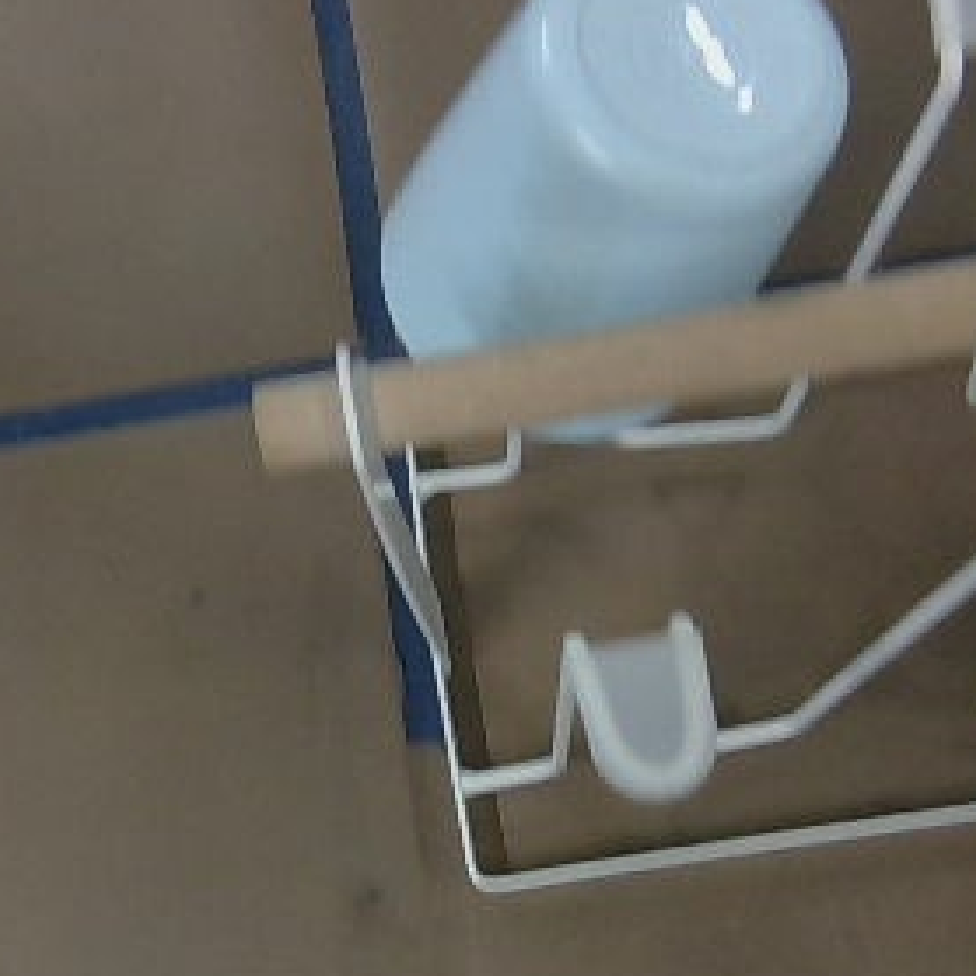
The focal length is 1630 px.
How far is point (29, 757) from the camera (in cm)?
42.6
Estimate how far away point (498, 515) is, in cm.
41.9
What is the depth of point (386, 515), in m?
0.31
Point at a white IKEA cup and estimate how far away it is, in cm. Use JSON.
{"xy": [620, 173], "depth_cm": 27.0}
